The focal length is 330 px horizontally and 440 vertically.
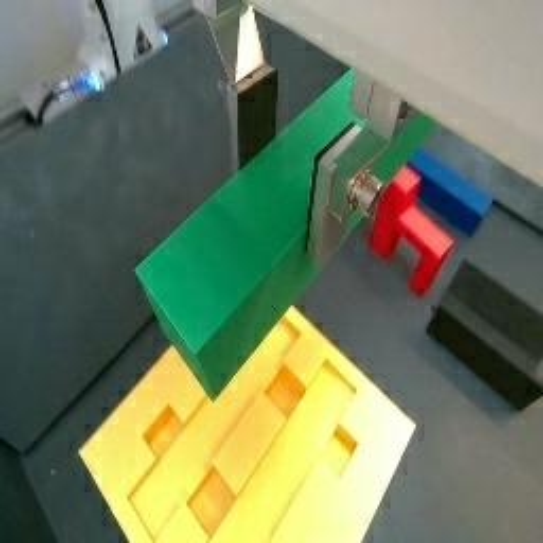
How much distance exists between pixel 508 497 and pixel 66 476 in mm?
463

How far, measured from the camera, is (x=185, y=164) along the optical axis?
449 mm

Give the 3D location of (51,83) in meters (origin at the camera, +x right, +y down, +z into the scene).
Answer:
(-0.431, -0.289, 0.664)

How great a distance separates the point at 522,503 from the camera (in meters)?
0.338

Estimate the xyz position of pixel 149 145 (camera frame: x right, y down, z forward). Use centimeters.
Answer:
(-14.7, -12.3, 42.0)

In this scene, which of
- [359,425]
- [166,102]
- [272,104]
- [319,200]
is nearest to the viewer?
[319,200]

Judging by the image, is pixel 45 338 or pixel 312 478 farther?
pixel 45 338

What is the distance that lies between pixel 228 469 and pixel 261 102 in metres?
0.255

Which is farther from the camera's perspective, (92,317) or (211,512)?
(92,317)

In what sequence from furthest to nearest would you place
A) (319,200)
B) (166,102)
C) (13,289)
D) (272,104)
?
(166,102), (13,289), (272,104), (319,200)

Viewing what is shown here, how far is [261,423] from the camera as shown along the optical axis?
0.324 meters

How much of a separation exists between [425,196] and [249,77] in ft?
1.544

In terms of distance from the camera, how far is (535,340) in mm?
399

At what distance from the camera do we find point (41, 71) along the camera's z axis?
69.0 cm

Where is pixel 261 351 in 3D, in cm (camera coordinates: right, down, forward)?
(-0.3, 6.4, 36.7)

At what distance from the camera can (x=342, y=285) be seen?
0.459 meters

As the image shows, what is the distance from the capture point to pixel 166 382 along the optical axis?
1.120 ft

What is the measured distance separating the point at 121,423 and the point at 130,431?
12mm

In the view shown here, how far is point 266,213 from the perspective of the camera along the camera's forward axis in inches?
5.20

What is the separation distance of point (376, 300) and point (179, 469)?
291 millimetres

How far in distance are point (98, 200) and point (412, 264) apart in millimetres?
420

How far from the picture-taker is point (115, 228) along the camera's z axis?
40.2cm

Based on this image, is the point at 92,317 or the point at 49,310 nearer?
the point at 49,310
